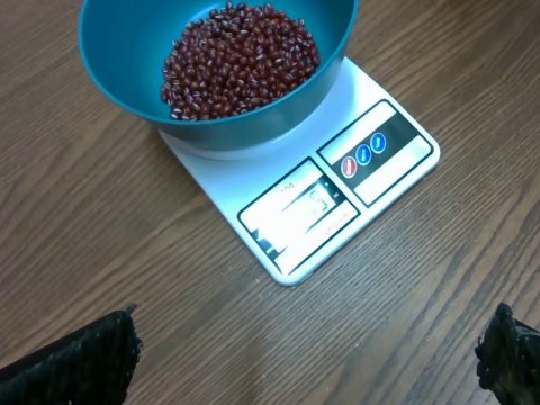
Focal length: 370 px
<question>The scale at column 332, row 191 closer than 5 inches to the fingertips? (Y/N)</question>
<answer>N</answer>
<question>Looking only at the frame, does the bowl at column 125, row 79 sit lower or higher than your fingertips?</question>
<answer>higher</answer>
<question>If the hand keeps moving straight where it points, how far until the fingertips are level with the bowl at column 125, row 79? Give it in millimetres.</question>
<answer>174</answer>
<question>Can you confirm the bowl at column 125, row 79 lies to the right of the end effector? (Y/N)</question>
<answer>N</answer>
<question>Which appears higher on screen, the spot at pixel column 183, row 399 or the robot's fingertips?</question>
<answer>the robot's fingertips</answer>
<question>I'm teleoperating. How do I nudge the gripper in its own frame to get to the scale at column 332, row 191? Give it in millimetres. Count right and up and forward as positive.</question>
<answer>(12, -33, 163)</answer>
